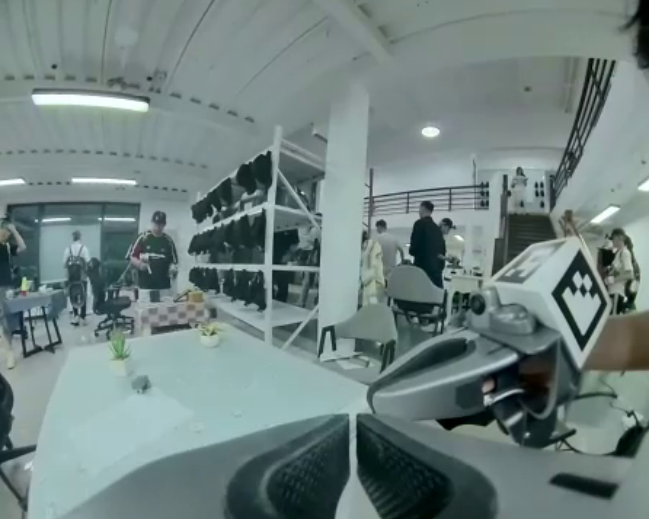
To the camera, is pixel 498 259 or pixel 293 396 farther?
pixel 498 259

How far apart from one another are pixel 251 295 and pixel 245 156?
10.409ft

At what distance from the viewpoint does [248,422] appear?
316 millimetres

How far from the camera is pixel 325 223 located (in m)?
1.763

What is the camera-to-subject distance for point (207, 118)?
239.6 centimetres

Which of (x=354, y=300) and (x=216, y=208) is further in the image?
(x=216, y=208)

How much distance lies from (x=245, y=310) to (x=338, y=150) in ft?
5.098

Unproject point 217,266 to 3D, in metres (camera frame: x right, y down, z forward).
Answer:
(-1.055, 0.046, 2.105)

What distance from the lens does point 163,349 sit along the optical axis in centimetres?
59.6

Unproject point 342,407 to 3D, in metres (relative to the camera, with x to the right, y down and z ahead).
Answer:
(0.032, 0.294, 0.373)

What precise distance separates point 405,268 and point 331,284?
0.578 metres

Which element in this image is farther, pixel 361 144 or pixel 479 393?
pixel 361 144

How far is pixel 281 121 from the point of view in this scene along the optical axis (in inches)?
110.11

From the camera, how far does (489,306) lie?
0.149 meters

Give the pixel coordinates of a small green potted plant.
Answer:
(117, 349)

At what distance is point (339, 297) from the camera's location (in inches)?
66.09

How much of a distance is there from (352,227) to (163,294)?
222.6 cm

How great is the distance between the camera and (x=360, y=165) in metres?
1.794
